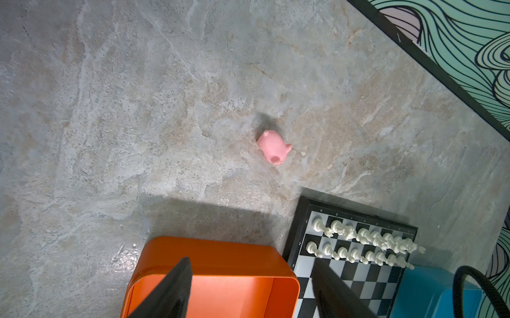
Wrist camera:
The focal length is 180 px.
If the items were listed from top to bottom as they appear in the image, would the white pawn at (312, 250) come after the pink pig toy?
yes
With y pointing up, when moving the mouse from the white pawn to the pink pig toy, is the vertical offset positive or negative?
positive
